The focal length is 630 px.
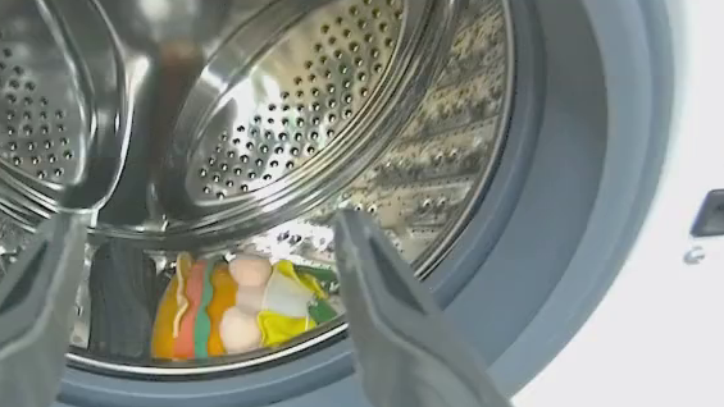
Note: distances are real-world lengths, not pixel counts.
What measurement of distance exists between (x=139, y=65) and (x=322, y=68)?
0.593 ft

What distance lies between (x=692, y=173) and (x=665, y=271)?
0.166 feet

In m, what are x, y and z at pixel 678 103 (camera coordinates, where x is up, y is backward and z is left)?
(0.038, -0.263, -0.115)

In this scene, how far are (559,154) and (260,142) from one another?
413 mm

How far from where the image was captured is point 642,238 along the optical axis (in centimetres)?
29.7

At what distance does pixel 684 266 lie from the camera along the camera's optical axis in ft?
1.022

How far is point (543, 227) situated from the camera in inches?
11.86

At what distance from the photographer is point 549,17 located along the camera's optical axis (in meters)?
0.255

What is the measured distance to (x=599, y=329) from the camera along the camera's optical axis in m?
0.321

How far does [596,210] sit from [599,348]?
3.42 inches

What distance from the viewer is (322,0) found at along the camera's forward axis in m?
0.588

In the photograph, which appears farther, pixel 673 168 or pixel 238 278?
pixel 238 278

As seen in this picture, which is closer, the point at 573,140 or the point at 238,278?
the point at 573,140

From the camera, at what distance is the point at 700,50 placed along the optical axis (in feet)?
0.821

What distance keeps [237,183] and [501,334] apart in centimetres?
41.5

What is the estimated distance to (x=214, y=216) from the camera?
67.9 centimetres

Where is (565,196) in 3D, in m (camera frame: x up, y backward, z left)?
(0.003, -0.288, -0.083)

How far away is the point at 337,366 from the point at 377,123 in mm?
349

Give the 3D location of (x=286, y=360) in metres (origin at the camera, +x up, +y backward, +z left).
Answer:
(-0.096, -0.385, 0.047)

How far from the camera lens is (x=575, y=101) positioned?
0.882 feet
